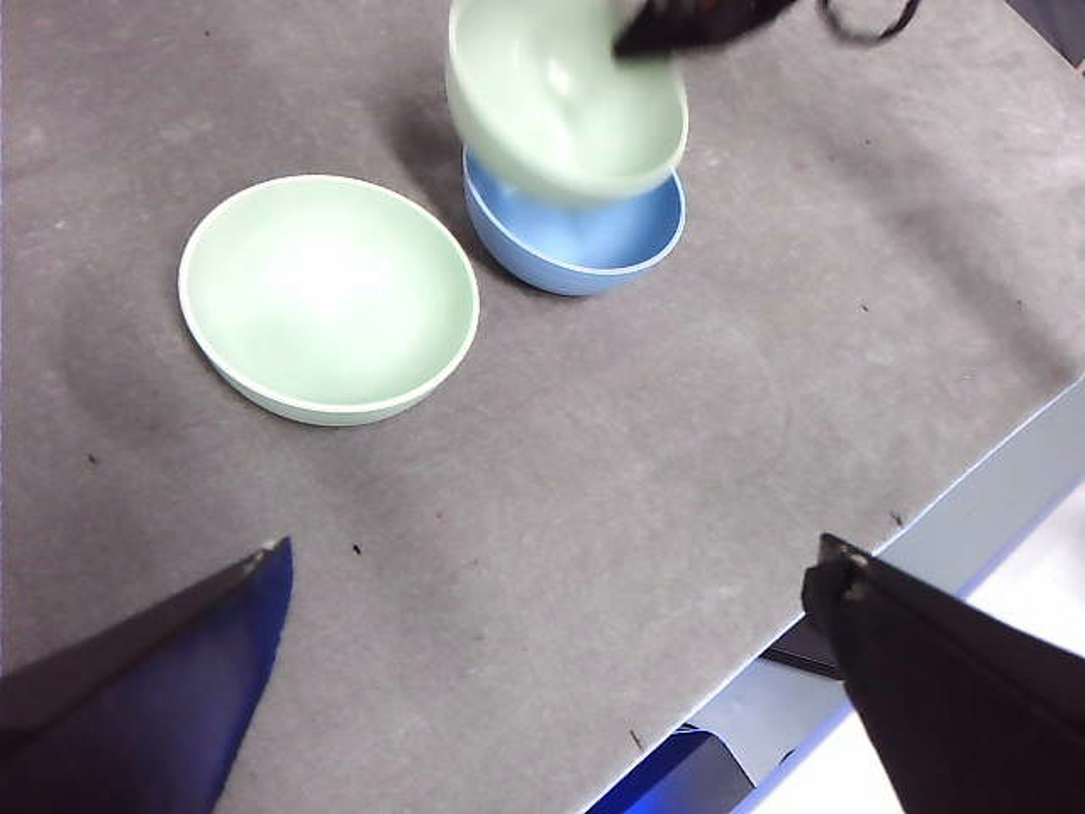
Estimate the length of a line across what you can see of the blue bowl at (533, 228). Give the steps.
Real span ≈ 12.1 cm
Opposite edges: (469, 218), (677, 239)
Apparent span = √((677 - 469)² + (239 - 218)²) = 209 px
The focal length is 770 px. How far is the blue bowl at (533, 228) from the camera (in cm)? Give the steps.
Distance from the camera = focal length × real span / apparent span = 770 × 12.1 / 209 = 44.6 cm
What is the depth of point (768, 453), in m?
0.47
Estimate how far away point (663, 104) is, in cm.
44.4
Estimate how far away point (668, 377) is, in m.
0.47
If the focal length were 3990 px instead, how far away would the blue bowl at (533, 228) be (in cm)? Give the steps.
Distance from the camera = focal length × real span / apparent span = 3990 × 12.1 / 209 = 231.0 cm
